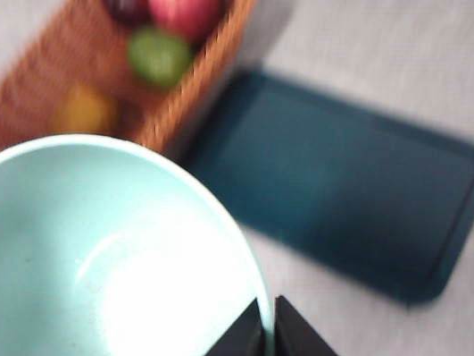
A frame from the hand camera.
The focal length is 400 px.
Input: the green fruit at pixel (160, 57) how wide
A: 0.06 metres
B: 0.35 metres
C: 0.20 metres
D: 0.11 metres
Output: A
Input: If you measured from the camera, would the red fruit at pixel (187, 18) or the teal-green bowl at pixel (116, 268) be closer?
A: the red fruit
B: the teal-green bowl
Output: B
Input: camera to the basket at pixel (80, 46) distance pls
A: 0.67 metres
B: 0.44 metres
Output: B
